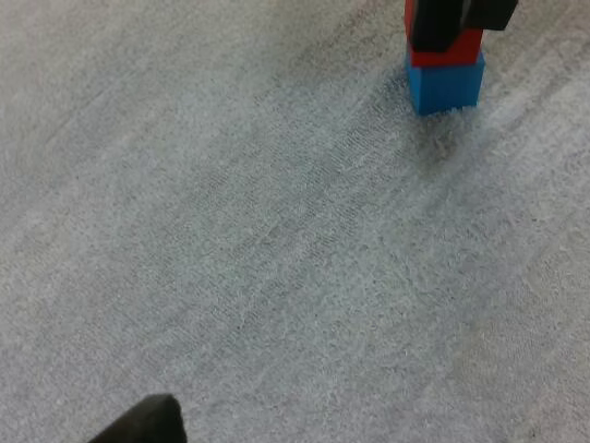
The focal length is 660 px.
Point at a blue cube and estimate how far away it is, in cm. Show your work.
Location: (440, 90)
Edges: (409, 82), (480, 85)
Apparent span = sqrt((480 - 409)**2 + (85 - 82)**2) = 71 px
Actual span ~ 4.3 cm
Depth = focal length * actual span / apparent span = 660 * 4.3 / 71 = 40.0 cm
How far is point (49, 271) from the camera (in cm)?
40.1
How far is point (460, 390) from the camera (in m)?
0.337
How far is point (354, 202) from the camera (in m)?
0.397
